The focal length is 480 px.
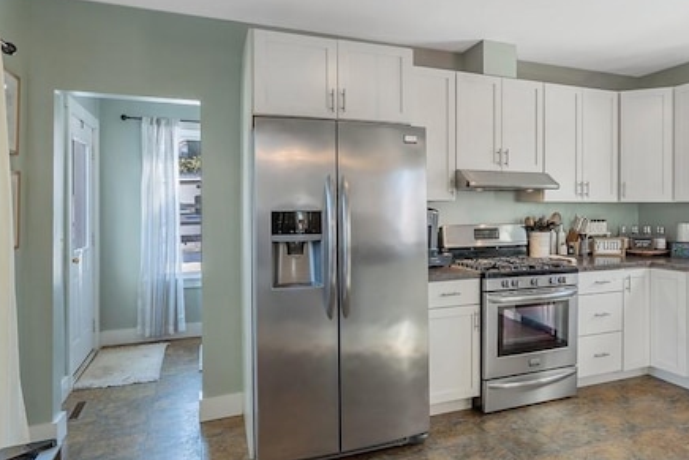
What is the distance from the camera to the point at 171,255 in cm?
497

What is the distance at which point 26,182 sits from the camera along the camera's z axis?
2.94m

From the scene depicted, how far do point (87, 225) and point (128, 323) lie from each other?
41.4 inches

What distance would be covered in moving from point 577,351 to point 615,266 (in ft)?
2.25

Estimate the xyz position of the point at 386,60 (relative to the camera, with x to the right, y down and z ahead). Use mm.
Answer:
(252, -985, 2734)

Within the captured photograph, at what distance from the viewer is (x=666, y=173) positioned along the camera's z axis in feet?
11.9

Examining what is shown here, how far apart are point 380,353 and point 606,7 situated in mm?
2506

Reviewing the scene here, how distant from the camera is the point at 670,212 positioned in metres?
3.89

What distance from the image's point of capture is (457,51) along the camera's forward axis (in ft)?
12.1

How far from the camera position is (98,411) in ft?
11.2

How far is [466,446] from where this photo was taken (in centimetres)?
269

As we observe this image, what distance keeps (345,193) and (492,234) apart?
175 cm

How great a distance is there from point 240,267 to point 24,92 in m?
1.57

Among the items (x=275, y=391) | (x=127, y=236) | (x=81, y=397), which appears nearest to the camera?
(x=275, y=391)

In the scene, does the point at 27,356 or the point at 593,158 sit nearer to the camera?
the point at 27,356

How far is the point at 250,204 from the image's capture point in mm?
2592

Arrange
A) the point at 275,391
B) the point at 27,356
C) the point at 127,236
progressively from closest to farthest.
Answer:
1. the point at 275,391
2. the point at 27,356
3. the point at 127,236

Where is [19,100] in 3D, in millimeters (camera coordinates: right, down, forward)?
(-1773, -721, 2841)

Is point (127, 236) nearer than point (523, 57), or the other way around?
point (523, 57)

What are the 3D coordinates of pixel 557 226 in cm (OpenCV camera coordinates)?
(179, -3, 383)

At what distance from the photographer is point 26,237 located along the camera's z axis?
2.93 meters

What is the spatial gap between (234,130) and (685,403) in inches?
140
